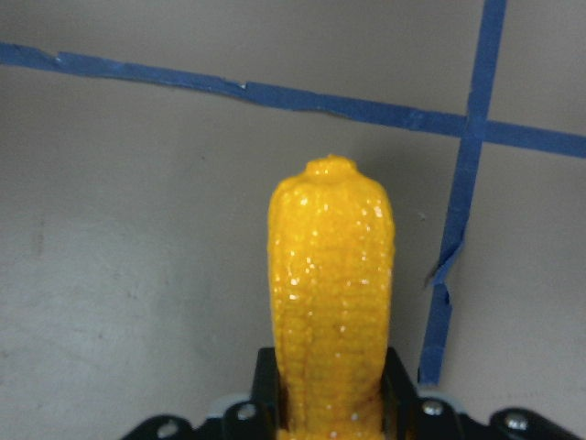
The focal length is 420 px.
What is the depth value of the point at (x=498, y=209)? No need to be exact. roughly 199 mm
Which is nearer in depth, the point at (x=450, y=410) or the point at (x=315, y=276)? the point at (x=450, y=410)
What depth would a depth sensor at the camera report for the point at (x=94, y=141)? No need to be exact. roughly 206 mm
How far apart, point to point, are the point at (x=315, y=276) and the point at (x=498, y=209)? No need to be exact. roughly 113 mm
